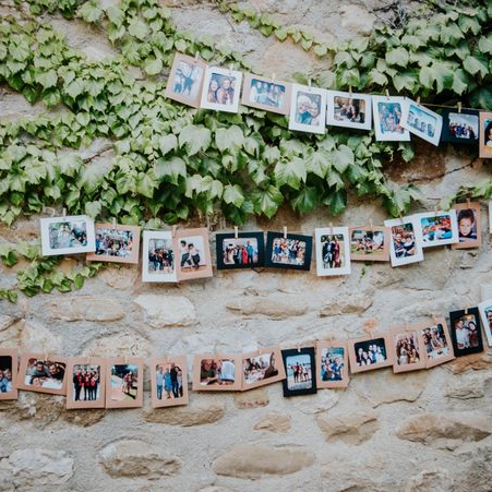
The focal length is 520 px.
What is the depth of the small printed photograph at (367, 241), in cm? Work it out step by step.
Edge pixels: (349, 244), (388, 244)
Actual size ~ 15.4 cm
Apparent size = 388 - 349 = 39 px
Distance = focal length * actual size / apparent size = 520 * 15.4 / 39 = 205.3 cm
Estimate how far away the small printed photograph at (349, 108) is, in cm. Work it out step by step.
Edge pixels: (326, 110), (371, 110)
Actual size ~ 17.9 cm
Apparent size = 371 - 326 = 45 px
Distance = focal length * actual size / apparent size = 520 * 17.9 / 45 = 206.8 cm
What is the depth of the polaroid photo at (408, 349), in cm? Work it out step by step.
Edge pixels: (408, 326), (408, 372)
Actual size ~ 18.3 cm
Apparent size = 372 - 326 = 46 px
Distance = focal length * actual size / apparent size = 520 * 18.3 / 46 = 206.9 cm
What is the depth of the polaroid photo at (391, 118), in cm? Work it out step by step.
Edge pixels: (391, 96), (391, 141)
Actual size ~ 18.0 cm
Apparent size = 141 - 96 = 45 px
Distance = focal length * actual size / apparent size = 520 * 18.0 / 45 = 208.0 cm
